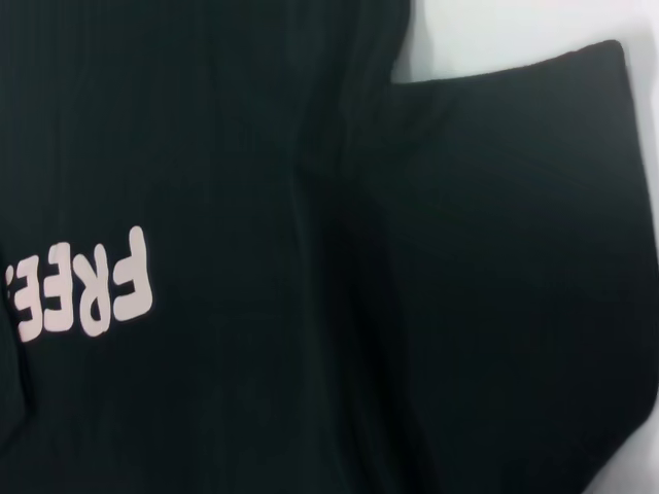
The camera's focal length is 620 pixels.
How much farther off is point x=203, y=261 than point x=300, y=248? Give it in cm. No need to be exact.
roughly 4 cm
What is the depth value of point x=562, y=320? Give it in cm. No need to be exact.
roughly 20 cm
I'd like the distance from the camera to point x=431, y=388. Give it in cm. No need to be exact.
roughly 22 cm
